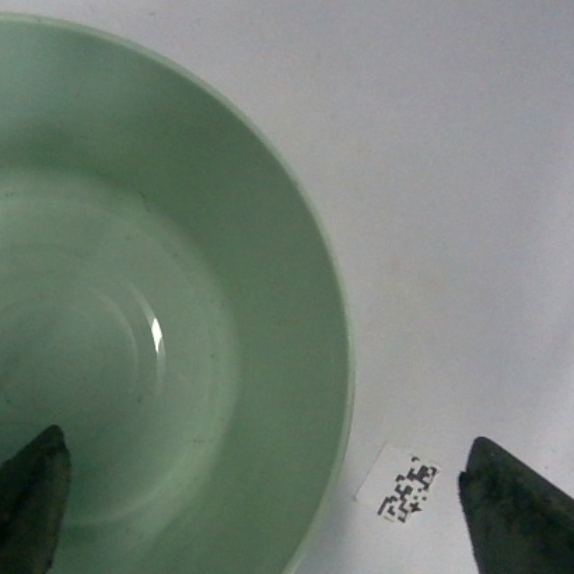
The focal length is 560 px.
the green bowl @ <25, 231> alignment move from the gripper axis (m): left by 0.055, up by 0.021
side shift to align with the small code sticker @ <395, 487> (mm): right by 38
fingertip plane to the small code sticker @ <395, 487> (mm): 29
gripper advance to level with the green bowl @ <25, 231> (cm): 5.0
